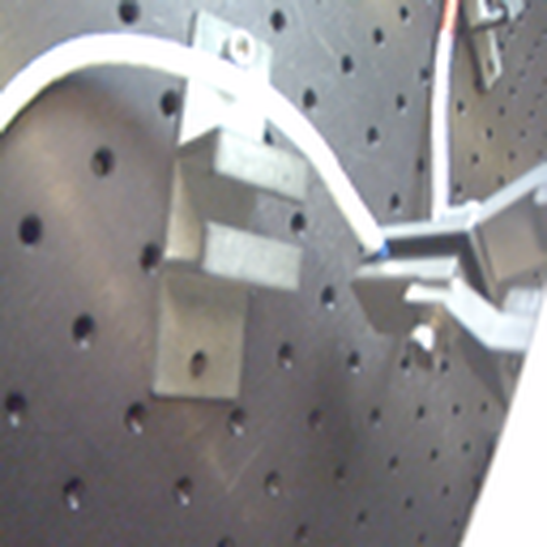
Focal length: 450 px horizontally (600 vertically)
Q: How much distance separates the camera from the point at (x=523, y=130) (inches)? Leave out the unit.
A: 10.8
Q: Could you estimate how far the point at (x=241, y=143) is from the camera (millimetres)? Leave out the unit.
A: 107
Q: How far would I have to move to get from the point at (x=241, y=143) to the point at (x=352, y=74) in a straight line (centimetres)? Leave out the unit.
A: 8.2
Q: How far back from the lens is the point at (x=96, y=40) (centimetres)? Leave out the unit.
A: 10.1
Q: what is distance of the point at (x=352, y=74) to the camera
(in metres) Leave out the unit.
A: 0.170
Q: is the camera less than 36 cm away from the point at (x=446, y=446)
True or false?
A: true
